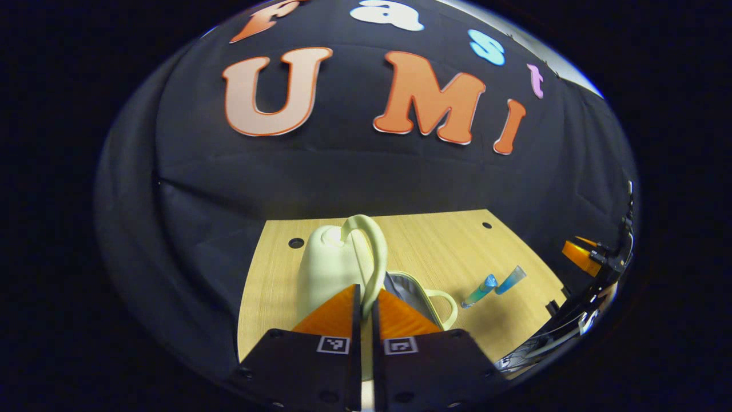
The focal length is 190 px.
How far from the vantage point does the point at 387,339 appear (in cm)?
6.6

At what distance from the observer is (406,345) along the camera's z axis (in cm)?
5.8

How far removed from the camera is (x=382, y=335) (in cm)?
7.1

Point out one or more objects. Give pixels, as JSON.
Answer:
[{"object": "blue capped bottle", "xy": [479, 290]}, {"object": "wooden table", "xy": [434, 240]}, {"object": "small cream suitcase", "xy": [326, 269]}, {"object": "blue tube", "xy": [511, 280]}]

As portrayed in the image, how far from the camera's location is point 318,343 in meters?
0.060

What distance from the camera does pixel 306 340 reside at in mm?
61

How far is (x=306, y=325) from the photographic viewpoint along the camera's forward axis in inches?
3.09

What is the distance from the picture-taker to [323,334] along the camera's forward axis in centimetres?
7.2
